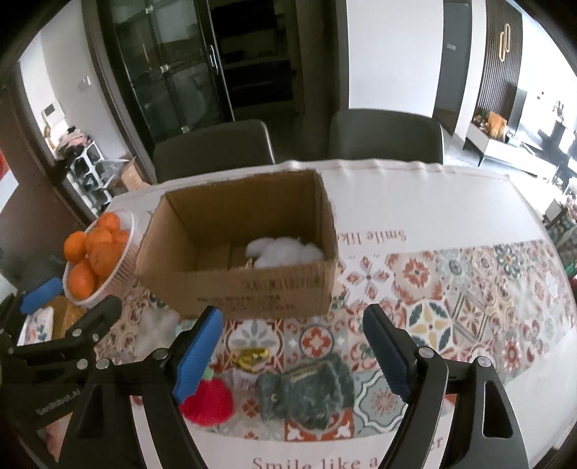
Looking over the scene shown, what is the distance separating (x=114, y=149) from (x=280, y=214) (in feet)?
5.775

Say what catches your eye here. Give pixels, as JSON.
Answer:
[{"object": "cardboard box", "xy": [238, 267]}]

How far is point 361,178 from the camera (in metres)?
0.497

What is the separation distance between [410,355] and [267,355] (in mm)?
250

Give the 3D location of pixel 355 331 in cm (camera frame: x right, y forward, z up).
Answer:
(9.2, 30.1, -12.1)

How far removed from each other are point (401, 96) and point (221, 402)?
61.59 inches

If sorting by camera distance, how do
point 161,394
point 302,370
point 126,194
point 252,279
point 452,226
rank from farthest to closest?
1. point 126,194
2. point 452,226
3. point 302,370
4. point 252,279
5. point 161,394

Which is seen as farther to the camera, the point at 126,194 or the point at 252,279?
the point at 126,194

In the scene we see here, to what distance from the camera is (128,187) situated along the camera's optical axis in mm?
1327

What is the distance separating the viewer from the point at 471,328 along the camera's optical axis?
0.267 metres

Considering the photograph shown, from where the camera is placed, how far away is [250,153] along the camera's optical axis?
545 millimetres

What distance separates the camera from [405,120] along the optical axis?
0.510 metres

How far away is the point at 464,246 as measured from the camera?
1.175ft

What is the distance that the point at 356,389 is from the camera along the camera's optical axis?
0.251 meters

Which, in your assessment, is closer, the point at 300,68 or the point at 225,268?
the point at 225,268

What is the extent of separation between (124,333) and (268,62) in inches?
124.07

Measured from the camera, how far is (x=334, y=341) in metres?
0.296

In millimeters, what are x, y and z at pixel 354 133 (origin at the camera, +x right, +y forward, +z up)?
(173, 538, 317)
